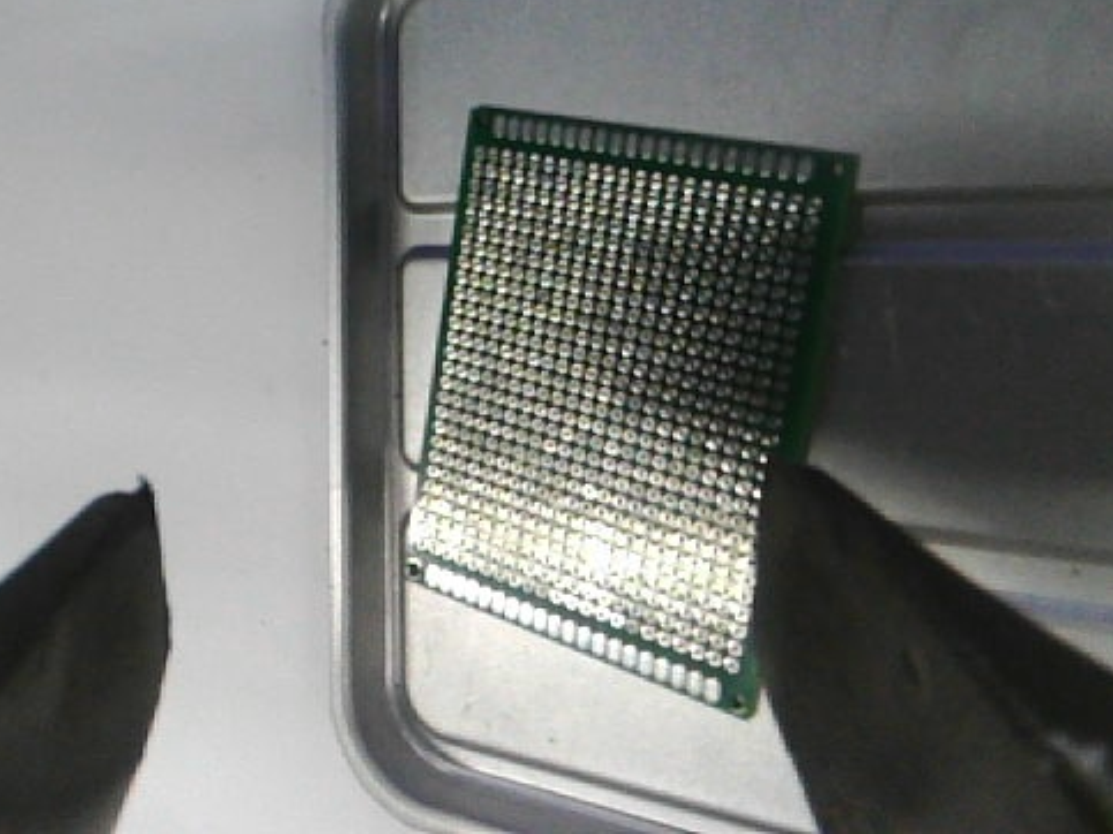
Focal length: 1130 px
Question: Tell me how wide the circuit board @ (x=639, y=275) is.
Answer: approx. 2.4 inches

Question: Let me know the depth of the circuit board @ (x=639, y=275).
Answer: approx. 6.6 inches

